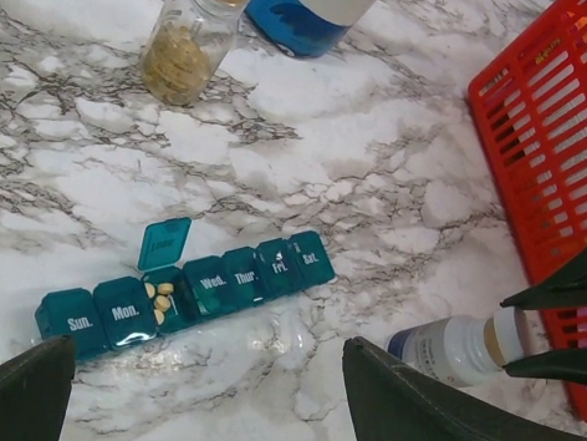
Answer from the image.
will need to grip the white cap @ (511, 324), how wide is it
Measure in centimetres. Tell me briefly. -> Width-wise, the white cap @ (511, 324) comes in at 2 centimetres.
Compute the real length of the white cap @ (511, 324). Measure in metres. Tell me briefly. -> The real-world length of the white cap @ (511, 324) comes to approximately 0.03 metres.
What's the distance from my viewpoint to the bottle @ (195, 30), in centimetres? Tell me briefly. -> In this image, the depth of the bottle @ (195, 30) is roughly 30 centimetres.
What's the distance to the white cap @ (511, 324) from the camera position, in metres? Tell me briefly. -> The white cap @ (511, 324) lies at roughly 0.30 metres from the camera.
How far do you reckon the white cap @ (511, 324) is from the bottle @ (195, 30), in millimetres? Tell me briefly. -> Measured in 3D, the distance from the white cap @ (511, 324) to the bottle @ (195, 30) is 269 millimetres.
